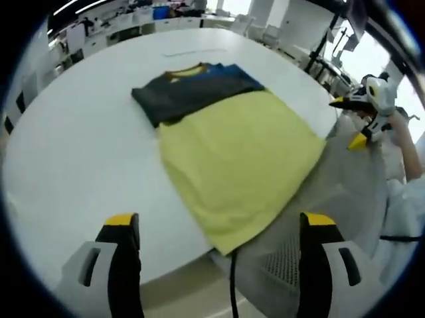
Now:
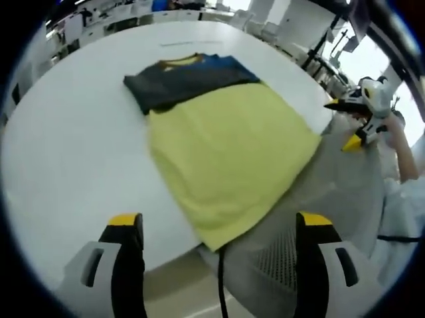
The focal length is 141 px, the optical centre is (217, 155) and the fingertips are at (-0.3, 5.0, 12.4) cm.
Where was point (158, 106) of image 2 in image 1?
[167, 119]
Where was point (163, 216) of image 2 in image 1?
[176, 224]
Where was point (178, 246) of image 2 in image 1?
[190, 251]
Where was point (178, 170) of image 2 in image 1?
[190, 181]
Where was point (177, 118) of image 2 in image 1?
[186, 130]
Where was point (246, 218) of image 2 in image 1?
[255, 223]
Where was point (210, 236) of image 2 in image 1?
[221, 241]
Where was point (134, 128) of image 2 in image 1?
[144, 140]
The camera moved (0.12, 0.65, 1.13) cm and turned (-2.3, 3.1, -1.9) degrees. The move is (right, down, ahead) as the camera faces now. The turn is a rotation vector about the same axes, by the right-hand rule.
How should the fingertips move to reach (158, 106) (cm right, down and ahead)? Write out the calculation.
In image 1: (167, 119)
Lens distortion: too large to triangulate
Depth by eye ≈ 22.6 cm
Right of the camera ≈ -10.6 cm
Down from the camera ≈ -8.7 cm
From the fingertips = (right, down, depth) − fingertips = (-10.6, -8.7, 22.6) − (-0.3, 5.0, 12.4) = (-10.3, -13.7, 10.2) cm
Would closing now pinch that exact spot? no
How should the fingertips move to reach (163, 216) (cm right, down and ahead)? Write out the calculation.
In image 1: (176, 224)
Lens distortion: too large to triangulate
Depth by eye ≈ 16.1 cm
Right of the camera ≈ -7.0 cm
Down from the camera ≈ 8.0 cm
From the fingertips = (right, down, depth) − fingertips = (-7.0, 8.0, 16.1) − (-0.3, 5.0, 12.4) = (-6.7, 3.0, 3.7) cm
Would closing now pinch that exact spot? no
